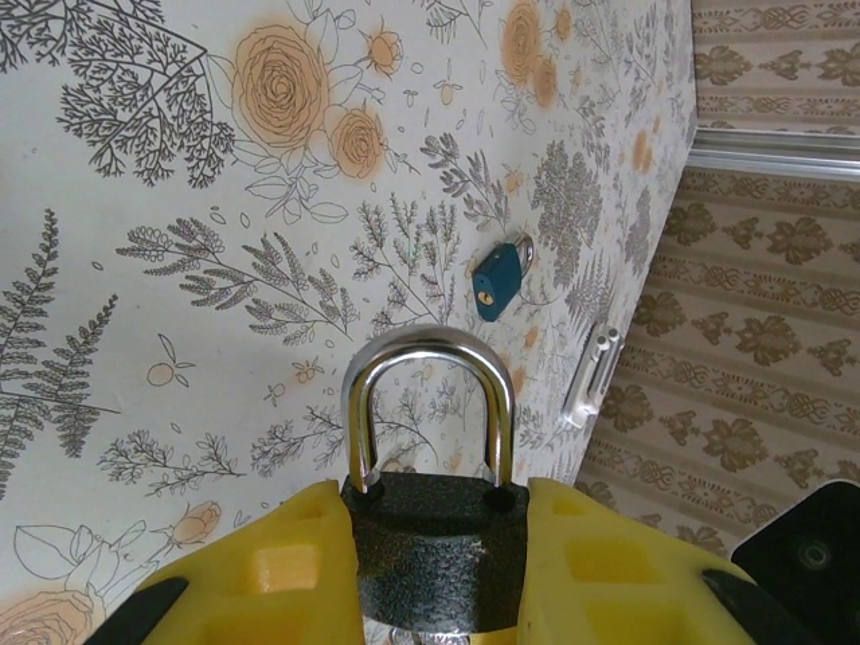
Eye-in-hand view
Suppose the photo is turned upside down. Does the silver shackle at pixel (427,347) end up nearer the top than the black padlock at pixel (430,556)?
no

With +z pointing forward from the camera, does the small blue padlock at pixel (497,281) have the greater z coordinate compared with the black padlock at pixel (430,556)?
yes

